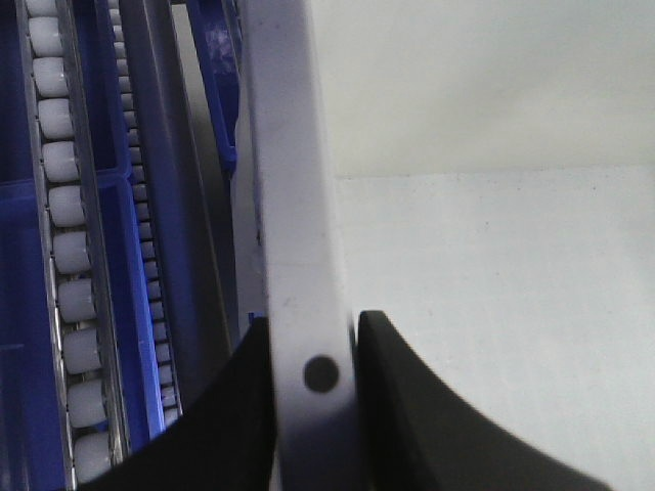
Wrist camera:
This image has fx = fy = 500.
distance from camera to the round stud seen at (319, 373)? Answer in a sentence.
The distance between the lens and the round stud seen at (319, 373) is 8.8 centimeters.

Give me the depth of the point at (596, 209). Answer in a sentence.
The z-distance from the camera to the point at (596, 209) is 37.1 centimeters.

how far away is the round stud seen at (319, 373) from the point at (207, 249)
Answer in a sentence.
Taking depth into account, the point at (207, 249) and the round stud seen at (319, 373) are 28.7 centimeters apart.

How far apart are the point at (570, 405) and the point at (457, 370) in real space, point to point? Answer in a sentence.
The distance from the point at (570, 405) to the point at (457, 370) is 9.7 centimeters.

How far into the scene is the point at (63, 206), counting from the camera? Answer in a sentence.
The camera is separated from the point at (63, 206) by 37.1 centimeters.

